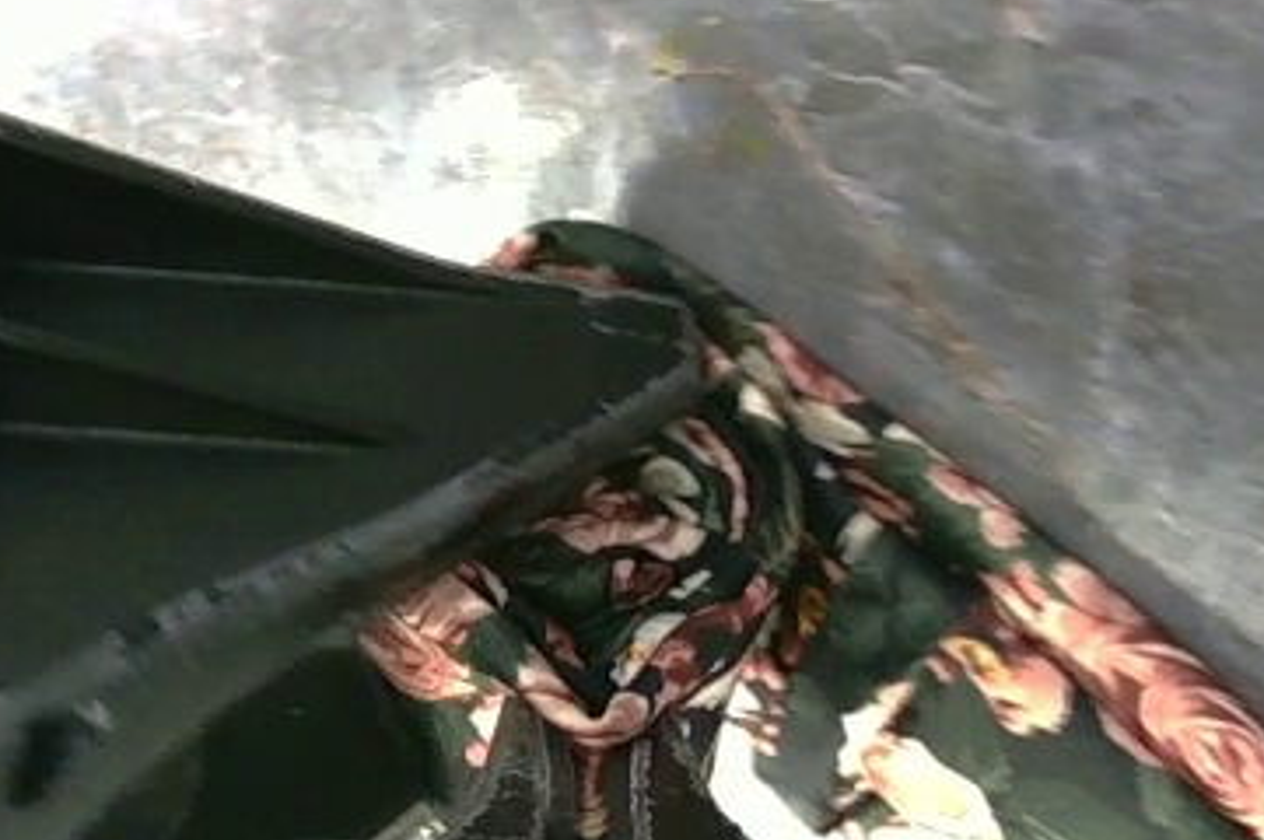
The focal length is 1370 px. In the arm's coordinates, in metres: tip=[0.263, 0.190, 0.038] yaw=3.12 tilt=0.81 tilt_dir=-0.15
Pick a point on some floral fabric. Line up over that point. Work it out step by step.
Floral fabric: at (929, 708)
Going straight down, the gripper lands at: (723, 634)
Offset right in the picture ~ 0.026 m
Offset up in the picture ~ 0.006 m (measured parallel to the ground, though from here the point appears below the landing spot)
Picture right, in the arm's axes = (cos(yaw), sin(yaw)) = (cos(3.12), sin(3.12)) = (-1.000, 0.022)
Picture up, in the arm's axes = (-sin(yaw), cos(yaw)) = (-0.022, -1.000)
Move = offset right * picture right + offset up * picture up = 0.026 * (-1.000, 0.022) + 0.006 * (-0.022, -1.000) = (-0.026, -0.005) m
New position = tip + move = (0.263, 0.190) + (-0.026, -0.005) = (0.237, 0.185) m
Distance to move = sqrt((-0.026)**2 + (-0.005)**2) = 0.026 m
Already lined up (within 0.02 m)? 0.026 >= 0.02, so no
